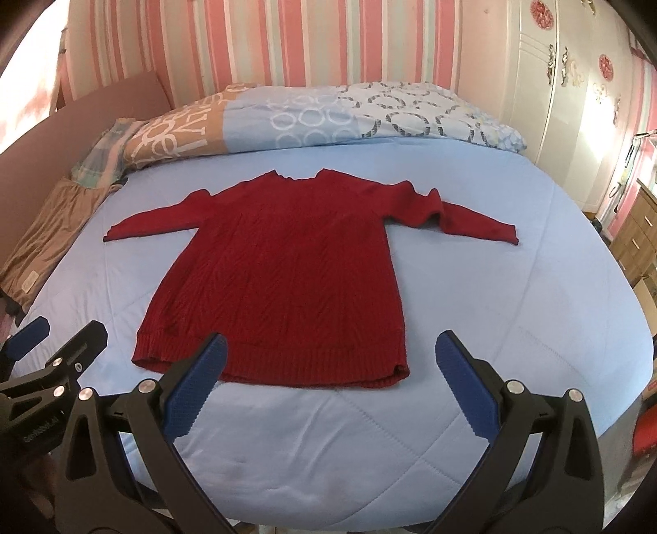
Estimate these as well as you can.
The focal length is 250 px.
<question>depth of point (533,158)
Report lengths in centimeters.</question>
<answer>approximately 114.2 cm</answer>
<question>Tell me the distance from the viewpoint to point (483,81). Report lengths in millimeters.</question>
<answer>approximately 1046 mm</answer>
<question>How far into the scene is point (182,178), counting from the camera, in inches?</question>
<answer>approximately 29.8 in</answer>
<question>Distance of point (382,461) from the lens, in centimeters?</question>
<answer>approximately 22.4 cm</answer>
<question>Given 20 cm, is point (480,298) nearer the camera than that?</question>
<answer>no</answer>
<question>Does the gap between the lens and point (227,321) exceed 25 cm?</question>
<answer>yes</answer>
